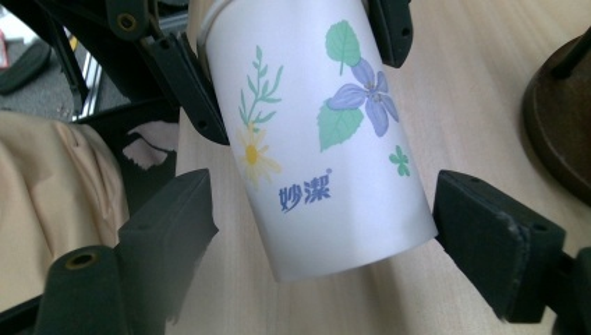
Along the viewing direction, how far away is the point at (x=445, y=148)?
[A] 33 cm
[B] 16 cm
B
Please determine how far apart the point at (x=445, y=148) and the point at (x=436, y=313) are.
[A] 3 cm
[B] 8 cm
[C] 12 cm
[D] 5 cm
B
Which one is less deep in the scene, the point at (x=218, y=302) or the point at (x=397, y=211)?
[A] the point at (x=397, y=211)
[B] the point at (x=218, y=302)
A
